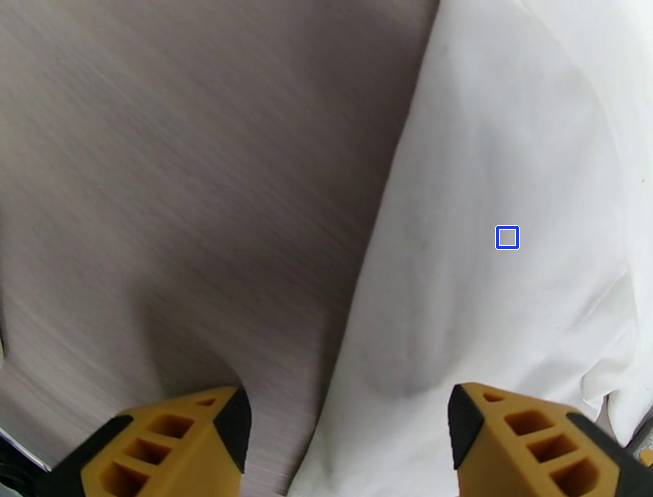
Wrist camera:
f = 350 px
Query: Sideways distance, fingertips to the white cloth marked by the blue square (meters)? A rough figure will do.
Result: 0.05 right
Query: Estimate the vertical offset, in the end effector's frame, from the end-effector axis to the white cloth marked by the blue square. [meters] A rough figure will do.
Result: 0.04 up
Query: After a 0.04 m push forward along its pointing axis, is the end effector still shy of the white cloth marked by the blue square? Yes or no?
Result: no
